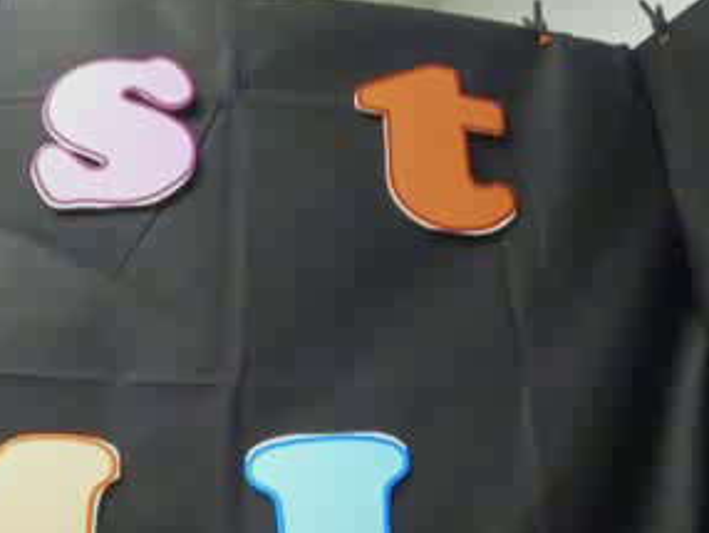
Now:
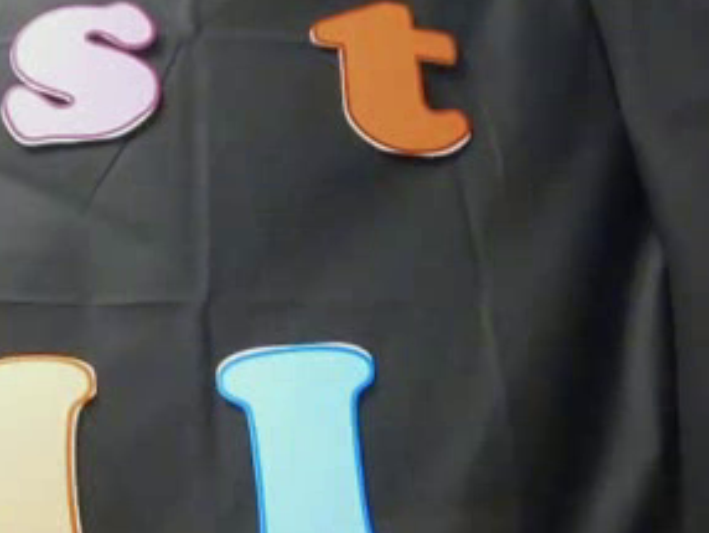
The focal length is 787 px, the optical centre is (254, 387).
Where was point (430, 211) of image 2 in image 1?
[471, 293]
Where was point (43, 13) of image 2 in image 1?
[78, 66]
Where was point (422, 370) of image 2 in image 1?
[458, 463]
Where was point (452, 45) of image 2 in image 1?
[500, 114]
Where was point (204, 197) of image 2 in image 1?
[239, 270]
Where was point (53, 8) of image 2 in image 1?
[88, 61]
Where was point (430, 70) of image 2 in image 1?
[476, 141]
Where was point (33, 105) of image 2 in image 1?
[64, 165]
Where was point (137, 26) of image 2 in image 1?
[175, 84]
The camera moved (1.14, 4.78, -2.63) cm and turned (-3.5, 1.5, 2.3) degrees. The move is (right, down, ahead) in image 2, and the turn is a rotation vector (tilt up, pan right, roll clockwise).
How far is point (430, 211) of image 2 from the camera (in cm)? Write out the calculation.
In image 1: (471, 293)
Lens distortion: too large to triangulate
Depth ≈ 86.9 cm
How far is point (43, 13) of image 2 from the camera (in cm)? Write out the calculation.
In image 1: (78, 66)
Lens distortion: too large to triangulate
Depth ≈ 87.9 cm
